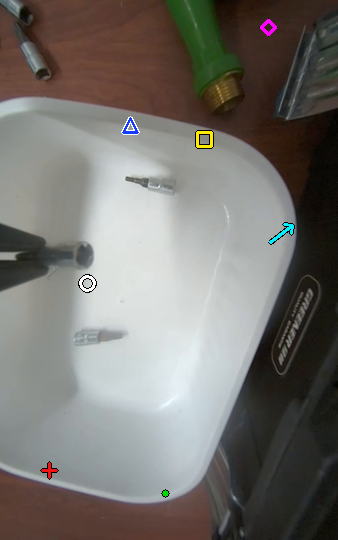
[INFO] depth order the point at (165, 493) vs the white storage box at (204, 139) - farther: the point at (165, 493)
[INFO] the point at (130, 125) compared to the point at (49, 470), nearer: the point at (130, 125)
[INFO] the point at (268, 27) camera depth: 13.0 cm
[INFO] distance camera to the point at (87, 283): 18.8 cm
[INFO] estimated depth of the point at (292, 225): 10.4 cm
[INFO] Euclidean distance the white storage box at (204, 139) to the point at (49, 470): 24.5 cm
